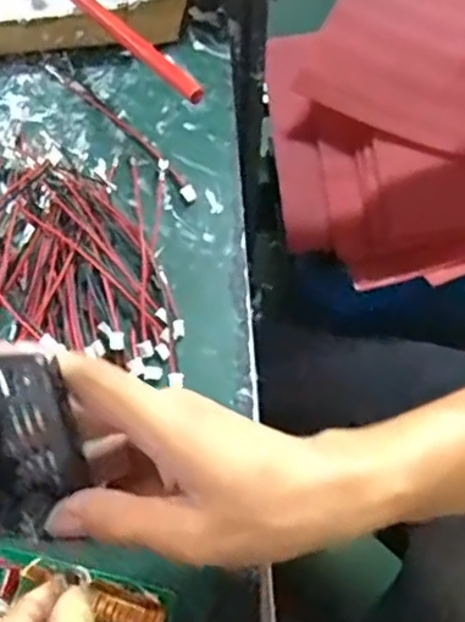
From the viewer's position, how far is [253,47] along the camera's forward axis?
637 millimetres

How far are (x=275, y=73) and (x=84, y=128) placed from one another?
0.666m

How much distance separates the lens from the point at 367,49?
1.012 metres

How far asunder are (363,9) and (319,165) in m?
0.245

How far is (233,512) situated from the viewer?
263 millimetres

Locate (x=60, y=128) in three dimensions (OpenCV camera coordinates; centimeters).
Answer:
(-11.0, -11.5, 42.9)

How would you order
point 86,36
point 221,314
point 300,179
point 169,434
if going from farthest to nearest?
point 300,179 → point 86,36 → point 221,314 → point 169,434

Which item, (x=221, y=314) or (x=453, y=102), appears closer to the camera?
(x=221, y=314)

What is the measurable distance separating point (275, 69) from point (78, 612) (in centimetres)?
91.1

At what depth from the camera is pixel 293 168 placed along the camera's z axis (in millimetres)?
961

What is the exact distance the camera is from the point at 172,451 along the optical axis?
0.264m

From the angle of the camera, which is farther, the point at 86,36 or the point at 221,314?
the point at 86,36

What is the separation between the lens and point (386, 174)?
3.159 ft

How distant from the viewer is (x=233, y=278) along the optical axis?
15.54 inches

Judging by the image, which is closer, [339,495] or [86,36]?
[339,495]

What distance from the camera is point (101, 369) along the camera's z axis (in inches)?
10.66

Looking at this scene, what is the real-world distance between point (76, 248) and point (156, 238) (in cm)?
4.8

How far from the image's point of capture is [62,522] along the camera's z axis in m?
0.279

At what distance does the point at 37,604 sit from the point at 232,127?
0.295 metres

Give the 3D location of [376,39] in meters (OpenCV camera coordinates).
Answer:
(0.201, -0.385, 1.012)

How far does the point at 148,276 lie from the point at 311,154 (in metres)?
0.638

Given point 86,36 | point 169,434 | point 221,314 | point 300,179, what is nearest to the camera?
point 169,434

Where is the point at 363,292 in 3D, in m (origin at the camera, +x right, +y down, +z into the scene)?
(0.163, -0.023, 0.899)
